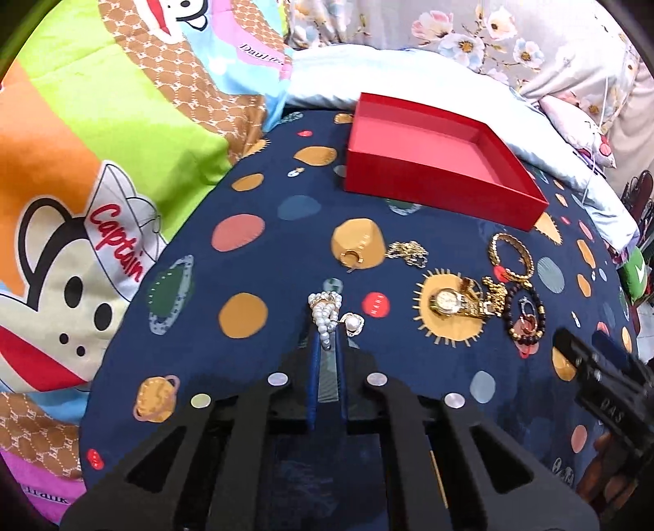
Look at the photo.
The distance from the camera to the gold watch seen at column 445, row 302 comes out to 0.17 metres.
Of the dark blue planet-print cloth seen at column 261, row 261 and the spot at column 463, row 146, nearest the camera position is the dark blue planet-print cloth seen at column 261, row 261.
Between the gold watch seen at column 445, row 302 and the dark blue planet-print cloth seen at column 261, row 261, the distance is 0.15 metres.
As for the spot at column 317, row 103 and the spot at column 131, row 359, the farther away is the spot at column 317, row 103.
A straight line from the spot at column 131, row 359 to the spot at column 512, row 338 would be 0.30 metres long.
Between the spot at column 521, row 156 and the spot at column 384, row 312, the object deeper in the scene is the spot at column 521, row 156.
